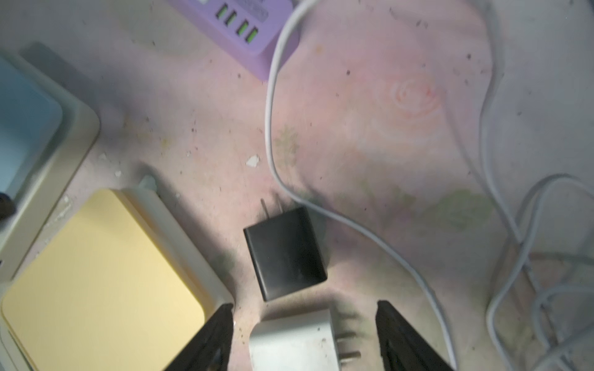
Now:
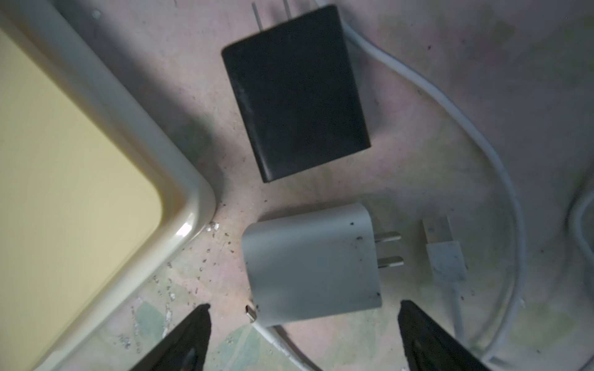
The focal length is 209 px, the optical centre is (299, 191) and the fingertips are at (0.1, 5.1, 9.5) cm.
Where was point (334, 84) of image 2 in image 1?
[303, 246]
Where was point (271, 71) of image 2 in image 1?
[269, 239]
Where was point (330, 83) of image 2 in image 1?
[301, 246]
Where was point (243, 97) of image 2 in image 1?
[253, 253]
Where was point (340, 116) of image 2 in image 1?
[307, 263]
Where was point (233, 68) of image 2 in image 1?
[249, 238]
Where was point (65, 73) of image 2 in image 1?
[158, 236]
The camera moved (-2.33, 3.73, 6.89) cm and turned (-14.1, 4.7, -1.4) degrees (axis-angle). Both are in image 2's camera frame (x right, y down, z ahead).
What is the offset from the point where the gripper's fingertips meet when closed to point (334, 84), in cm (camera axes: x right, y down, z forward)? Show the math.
Same point in image 1: (303, 246)
Lens distortion: small, but non-square pixels can throw off triangulation
Depth ≈ 8.1 cm
Right of the camera ≈ 1.4 cm
Down from the camera ≈ -3.9 cm
From the fingertips = (right, down, depth) − fingertips = (1.4, -3.9, 8.1) − (0.1, 5.1, 9.5) = (1.3, -9.0, -1.4) cm
If I closed now, would that point be between the fingertips? no
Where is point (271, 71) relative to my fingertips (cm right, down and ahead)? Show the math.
Same point in image 1: (269, 239)
Lens distortion: small, but non-square pixels can throw off triangulation
Depth ≈ 8.1 cm
Right of the camera ≈ -1.1 cm
Down from the camera ≈ -4.4 cm
From the fingertips = (right, down, depth) − fingertips = (-1.1, -4.4, 8.1) − (0.1, 5.1, 9.5) = (-1.2, -9.5, -1.4) cm
If I closed now, would that point be between the fingertips? no
